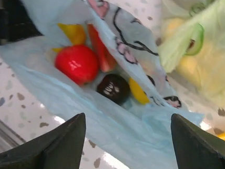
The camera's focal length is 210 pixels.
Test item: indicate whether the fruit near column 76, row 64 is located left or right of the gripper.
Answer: Left
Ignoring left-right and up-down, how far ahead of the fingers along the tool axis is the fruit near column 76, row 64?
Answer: 18.7 centimetres
